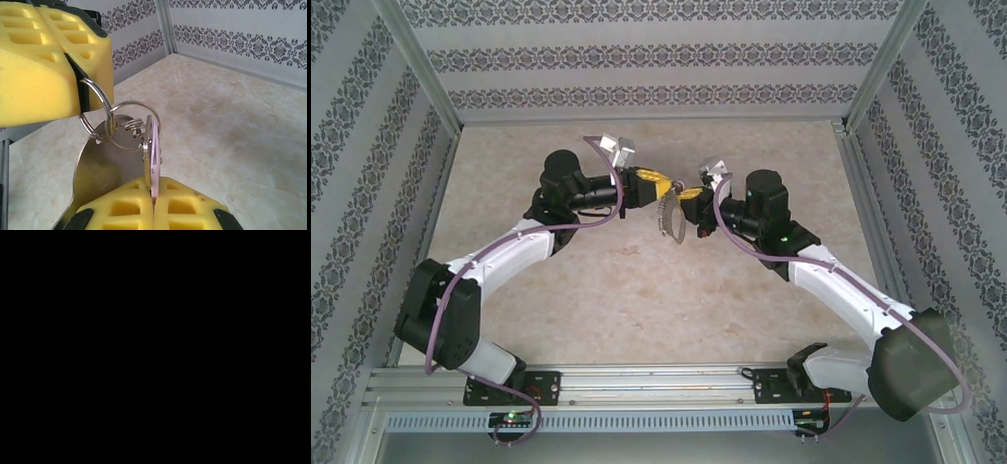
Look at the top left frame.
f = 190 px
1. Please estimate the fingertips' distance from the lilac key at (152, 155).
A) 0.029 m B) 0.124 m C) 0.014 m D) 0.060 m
A
